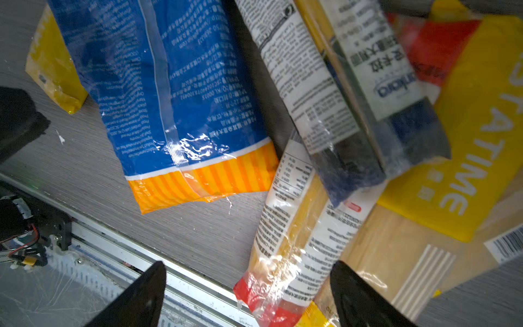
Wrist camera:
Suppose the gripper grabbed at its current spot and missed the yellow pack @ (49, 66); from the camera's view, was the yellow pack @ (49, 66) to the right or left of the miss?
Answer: left
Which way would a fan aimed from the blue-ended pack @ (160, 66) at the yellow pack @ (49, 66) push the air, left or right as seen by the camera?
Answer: left
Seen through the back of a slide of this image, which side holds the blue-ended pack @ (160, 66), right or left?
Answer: right
